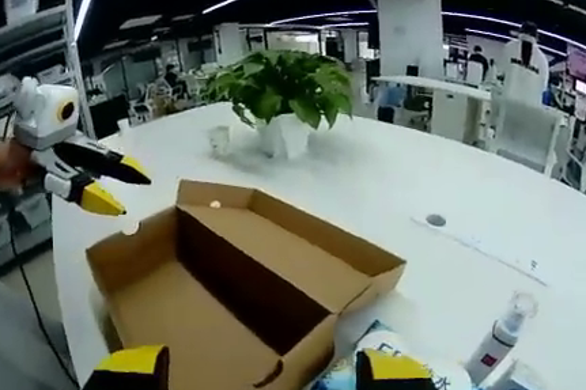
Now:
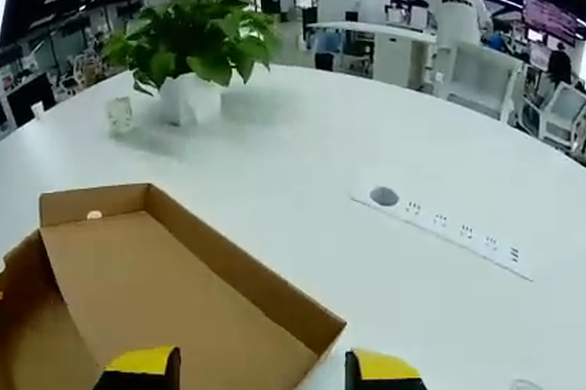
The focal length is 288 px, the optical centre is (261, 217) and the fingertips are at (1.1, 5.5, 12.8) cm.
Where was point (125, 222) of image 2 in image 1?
[238, 213]
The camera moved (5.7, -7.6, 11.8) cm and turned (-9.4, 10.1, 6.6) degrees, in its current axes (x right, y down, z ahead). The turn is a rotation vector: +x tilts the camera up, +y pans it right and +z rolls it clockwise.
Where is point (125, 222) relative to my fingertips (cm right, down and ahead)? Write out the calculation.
Match in image 1: (238, 213)
Lens distortion: too large to triangulate
Depth by eye ≈ 32.3 cm
Right of the camera ≈ -16.6 cm
Down from the camera ≈ 0.5 cm
From the fingertips = (right, down, depth) - fingertips = (-16.6, 0.5, 32.3) - (1.1, 5.5, 12.8) = (-17.7, -5.0, 19.5) cm
Is that point where the fingertips would close? no
